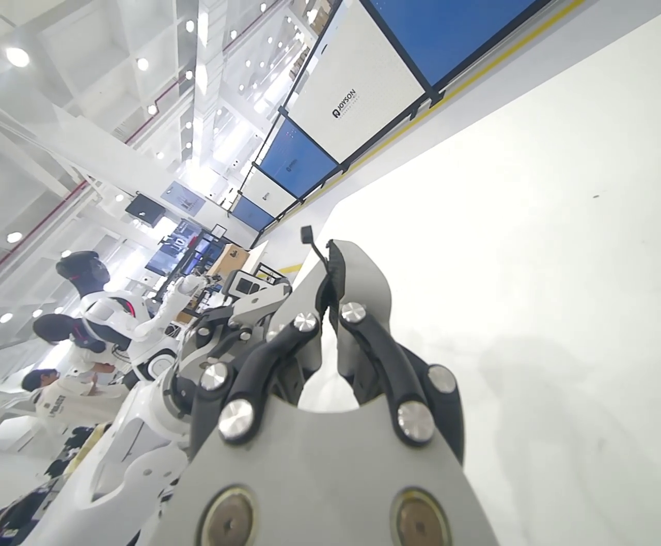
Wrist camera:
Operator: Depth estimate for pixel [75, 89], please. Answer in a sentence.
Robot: That's 426 centimetres.
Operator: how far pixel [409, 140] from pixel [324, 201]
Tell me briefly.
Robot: About 126 centimetres, straight-line.
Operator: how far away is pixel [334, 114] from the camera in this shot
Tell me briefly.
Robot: 254 centimetres or so.
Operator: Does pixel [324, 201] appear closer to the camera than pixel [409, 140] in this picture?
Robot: no
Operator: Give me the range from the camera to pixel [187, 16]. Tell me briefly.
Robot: Estimated at 467 centimetres.
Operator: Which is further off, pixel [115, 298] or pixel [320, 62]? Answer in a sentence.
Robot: I think pixel [320, 62].
